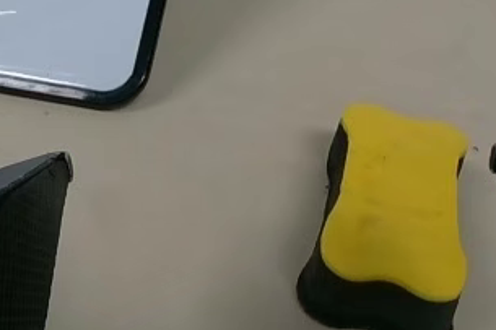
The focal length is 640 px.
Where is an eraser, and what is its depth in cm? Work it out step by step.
Pixel: (391, 223)
Edges: (324, 211), (462, 244)
Apparent size = √((462 − 324)² + (244 − 211)²) = 142 px
Actual size ≈ 3.8 cm
Depth = focal length × actual size ÷ apparent size = 640 × 3.8 ÷ 142 = 17.1 cm
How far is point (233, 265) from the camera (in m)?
0.192
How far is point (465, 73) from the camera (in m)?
0.284
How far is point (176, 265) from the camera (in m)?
0.190
